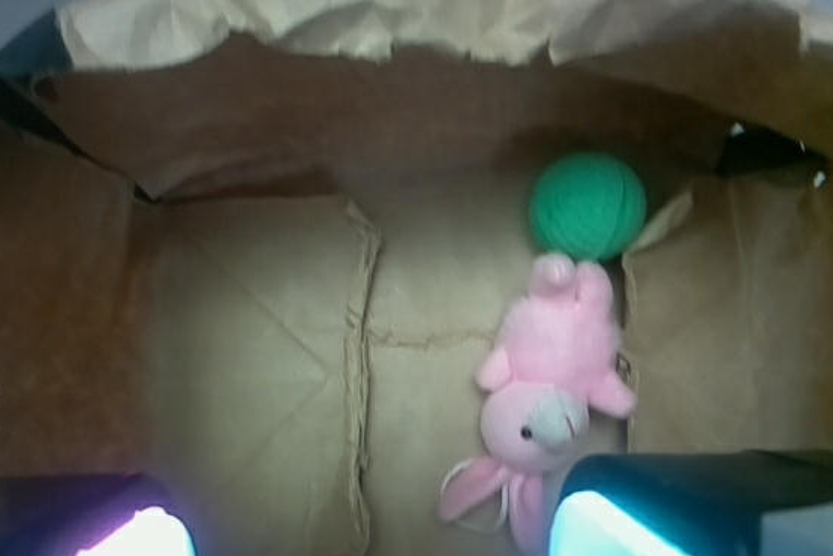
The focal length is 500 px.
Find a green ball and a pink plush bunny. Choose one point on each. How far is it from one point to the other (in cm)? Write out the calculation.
Green ball: at (585, 206), depth: about 16.5 cm
Pink plush bunny: at (549, 390), depth: about 16.4 cm
Difference in the image plane: about 6.4 cm
Depth difference = 16.5 - 16.4 = 0.1 cm
Distance = sqrt(difference in the image plane^2 + depth difference^2) = sqrt(6.4^2 + 0.1^2) = 6.4 cm
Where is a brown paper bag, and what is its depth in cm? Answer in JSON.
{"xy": [255, 369], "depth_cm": 20.0}
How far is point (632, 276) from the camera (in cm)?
18.1
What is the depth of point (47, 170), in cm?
13.4
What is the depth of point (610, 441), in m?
0.186
